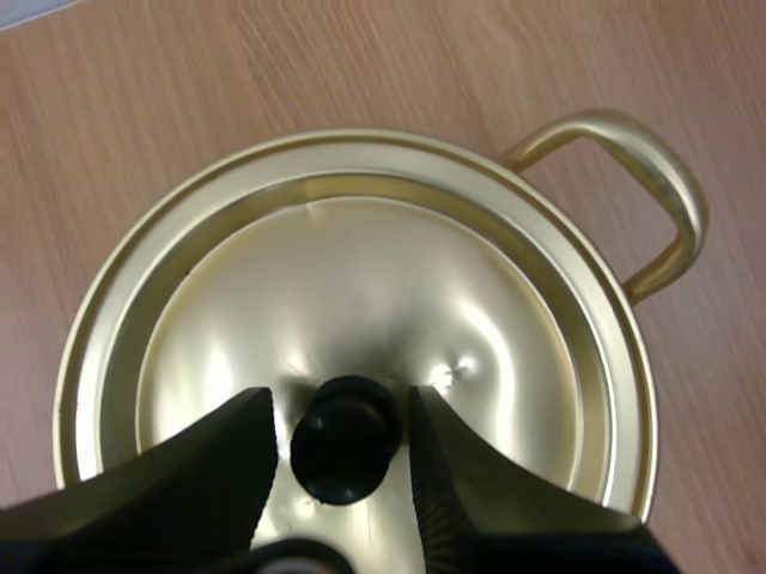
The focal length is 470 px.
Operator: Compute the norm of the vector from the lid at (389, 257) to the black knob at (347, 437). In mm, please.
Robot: 56 mm
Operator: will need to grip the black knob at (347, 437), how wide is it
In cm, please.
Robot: 2.2 cm
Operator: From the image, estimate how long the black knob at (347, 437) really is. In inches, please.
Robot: 1.2 in
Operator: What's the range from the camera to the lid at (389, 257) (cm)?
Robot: 13.9 cm
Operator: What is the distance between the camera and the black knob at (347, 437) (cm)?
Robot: 10.4 cm
